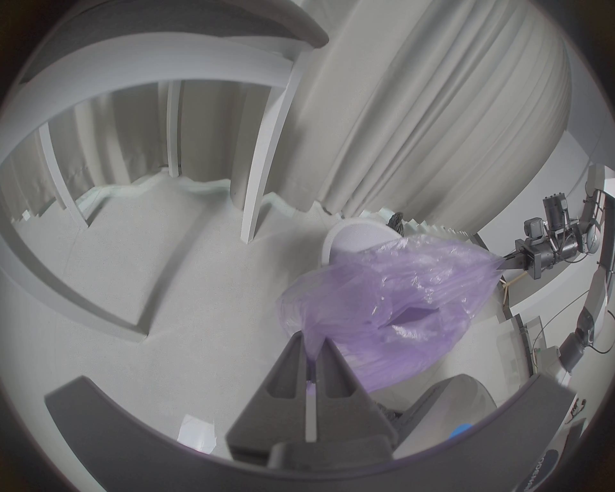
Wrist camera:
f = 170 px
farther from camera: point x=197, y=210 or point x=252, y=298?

Point x=197, y=210

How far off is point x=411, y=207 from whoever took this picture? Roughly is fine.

808 mm

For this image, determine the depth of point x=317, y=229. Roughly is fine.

569 mm

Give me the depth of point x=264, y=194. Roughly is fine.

559 mm

